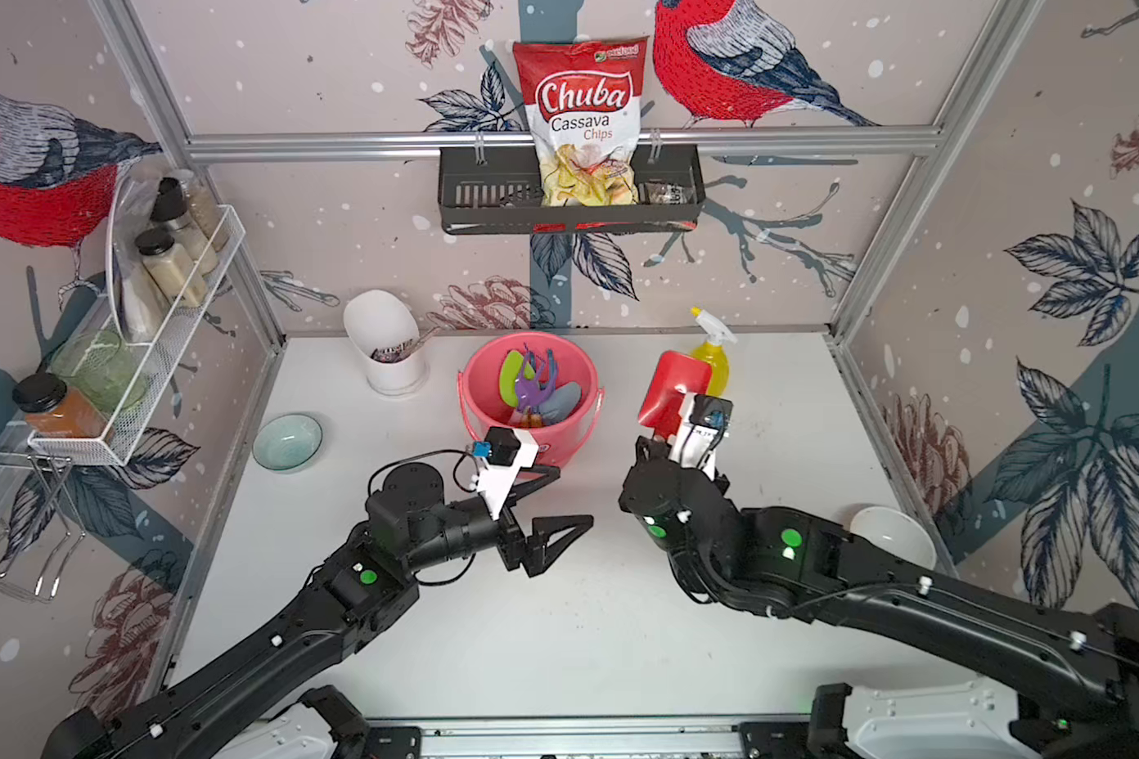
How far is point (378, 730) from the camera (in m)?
0.77
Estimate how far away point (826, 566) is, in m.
0.46
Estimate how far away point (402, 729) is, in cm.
76.6
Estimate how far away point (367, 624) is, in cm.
54.4
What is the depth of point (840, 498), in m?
0.99
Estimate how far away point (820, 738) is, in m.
0.65
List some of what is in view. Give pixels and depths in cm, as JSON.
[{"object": "green toy shovel yellow handle", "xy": [507, 375], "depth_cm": 99.8}, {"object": "purple toy rake pink handle", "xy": [536, 380], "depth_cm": 98.3}]
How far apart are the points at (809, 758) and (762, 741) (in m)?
0.06
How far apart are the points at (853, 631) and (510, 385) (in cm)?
62.9
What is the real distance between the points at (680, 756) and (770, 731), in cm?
12.1
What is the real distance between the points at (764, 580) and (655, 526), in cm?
9.0
